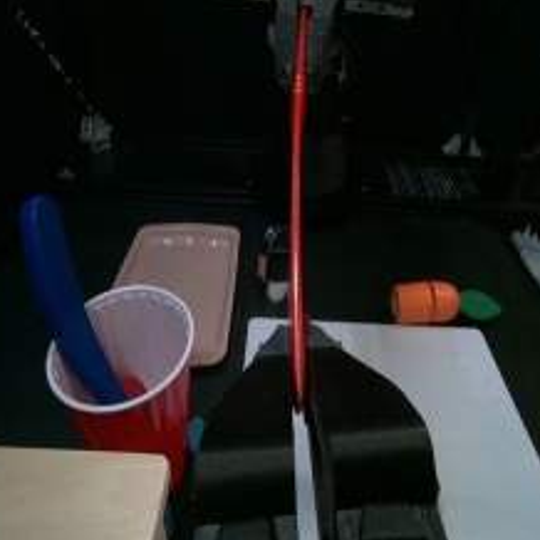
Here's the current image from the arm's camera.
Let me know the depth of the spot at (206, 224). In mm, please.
564 mm

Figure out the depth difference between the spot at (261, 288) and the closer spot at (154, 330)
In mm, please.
172 mm

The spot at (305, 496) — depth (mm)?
301 mm

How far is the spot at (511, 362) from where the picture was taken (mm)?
404 mm

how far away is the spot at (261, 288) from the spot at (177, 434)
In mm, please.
227 mm

